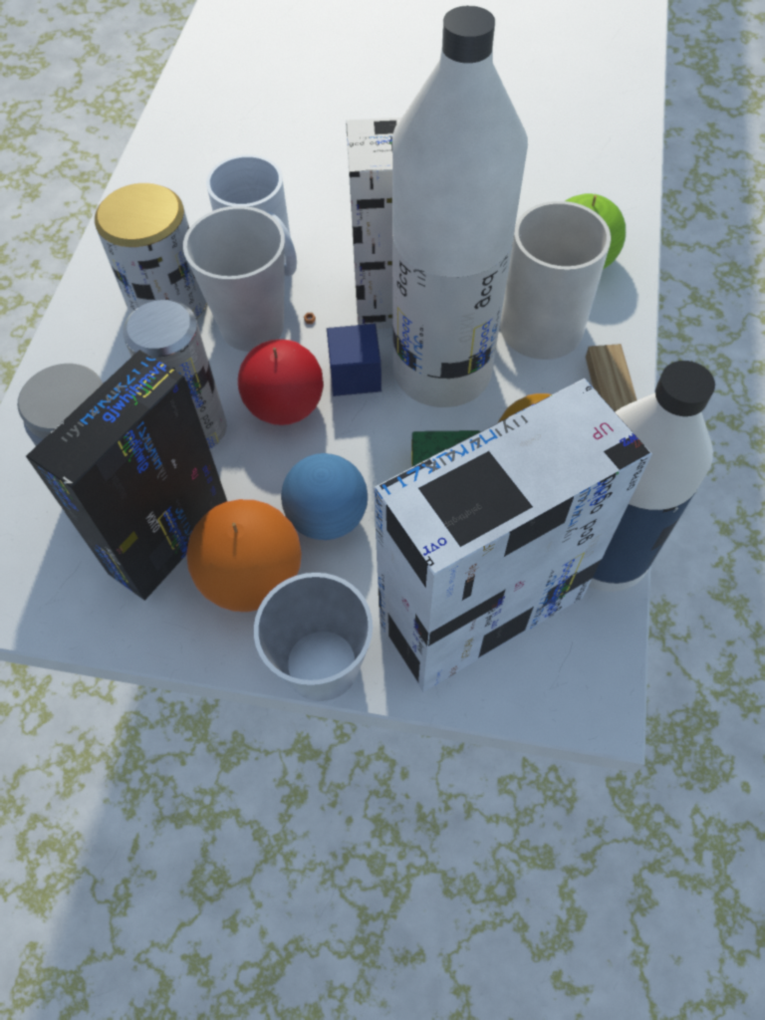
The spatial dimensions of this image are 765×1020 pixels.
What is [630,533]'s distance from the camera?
567mm

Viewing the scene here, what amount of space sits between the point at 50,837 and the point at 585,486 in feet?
3.46

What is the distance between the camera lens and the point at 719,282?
1.69m

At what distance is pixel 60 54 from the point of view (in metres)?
2.08

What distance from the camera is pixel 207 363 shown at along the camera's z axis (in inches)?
25.52

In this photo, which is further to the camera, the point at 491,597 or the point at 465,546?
the point at 491,597

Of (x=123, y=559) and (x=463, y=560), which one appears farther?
(x=123, y=559)

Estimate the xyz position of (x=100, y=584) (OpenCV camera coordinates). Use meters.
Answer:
(-0.218, 0.057, 0.657)

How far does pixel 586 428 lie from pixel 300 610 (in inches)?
9.54

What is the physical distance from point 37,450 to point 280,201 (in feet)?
1.16

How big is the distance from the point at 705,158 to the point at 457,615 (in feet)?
5.67

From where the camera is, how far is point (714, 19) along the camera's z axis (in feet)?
6.95

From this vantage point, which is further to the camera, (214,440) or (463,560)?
(214,440)

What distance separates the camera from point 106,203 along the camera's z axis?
2.310 feet

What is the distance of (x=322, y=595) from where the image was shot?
23.33 inches

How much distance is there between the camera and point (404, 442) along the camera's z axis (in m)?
0.72

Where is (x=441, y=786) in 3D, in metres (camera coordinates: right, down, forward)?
(0.085, 0.399, 1.228)

